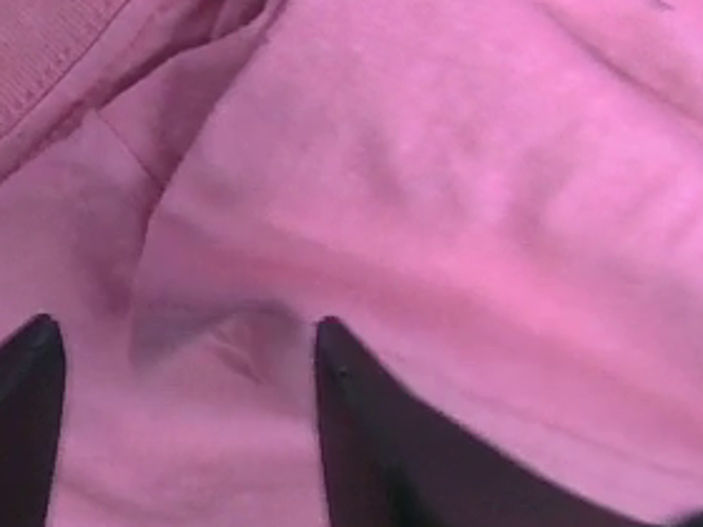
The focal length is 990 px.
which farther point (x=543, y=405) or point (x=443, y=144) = Point (x=543, y=405)
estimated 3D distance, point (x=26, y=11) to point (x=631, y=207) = 11 cm
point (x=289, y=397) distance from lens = 19 cm
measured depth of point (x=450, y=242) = 18 cm
